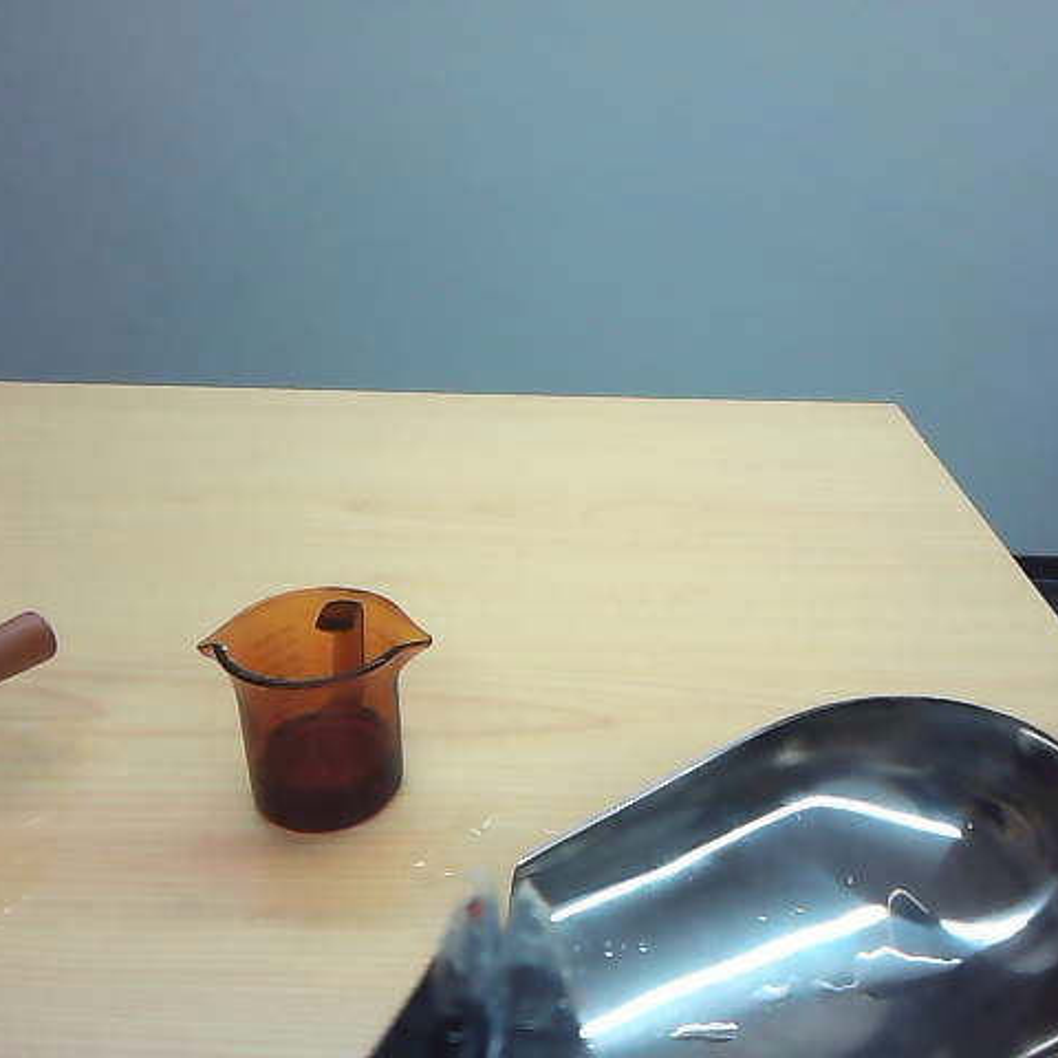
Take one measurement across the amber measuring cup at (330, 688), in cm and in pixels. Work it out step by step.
Real span ≈ 8.0 cm
Endpoints: (295, 590), (376, 812)
Span in pixels = √((376 - 295)² + (812 - 590)²) = 236 px
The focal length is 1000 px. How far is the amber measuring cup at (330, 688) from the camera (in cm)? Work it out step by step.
Distance = focal length · real span / span in pixels = 1000 · 8.0 / 236 = 33.9 cm
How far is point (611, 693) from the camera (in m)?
0.401
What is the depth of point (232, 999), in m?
0.272
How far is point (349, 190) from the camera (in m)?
1.674
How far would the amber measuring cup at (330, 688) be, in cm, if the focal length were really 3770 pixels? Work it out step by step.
Distance = focal length · real span / span in pixels = 3770 · 8.0 / 236 = 127.8 cm
